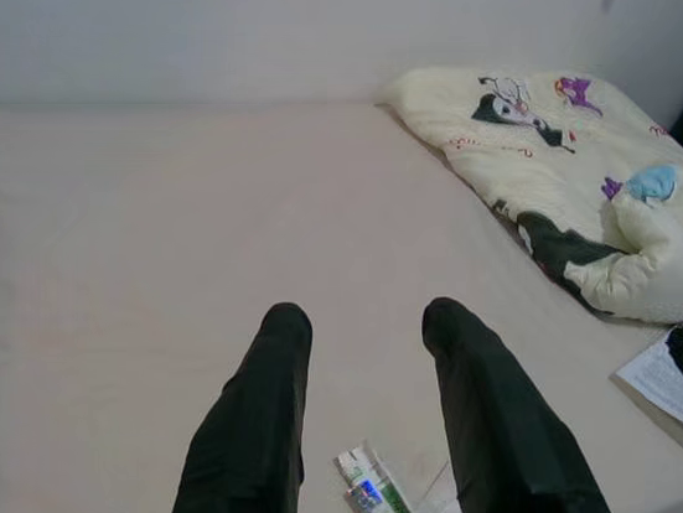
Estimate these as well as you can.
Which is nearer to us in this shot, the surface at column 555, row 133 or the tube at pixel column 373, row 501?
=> The tube at pixel column 373, row 501
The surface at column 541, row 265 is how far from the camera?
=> ~77.7cm
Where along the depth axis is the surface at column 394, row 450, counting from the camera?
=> ~52.2cm
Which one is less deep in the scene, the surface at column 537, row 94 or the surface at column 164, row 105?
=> The surface at column 164, row 105
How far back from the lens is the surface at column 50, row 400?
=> ~49.7cm
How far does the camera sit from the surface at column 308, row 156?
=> ~89.4cm
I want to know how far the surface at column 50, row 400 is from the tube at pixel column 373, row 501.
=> ~33.1cm
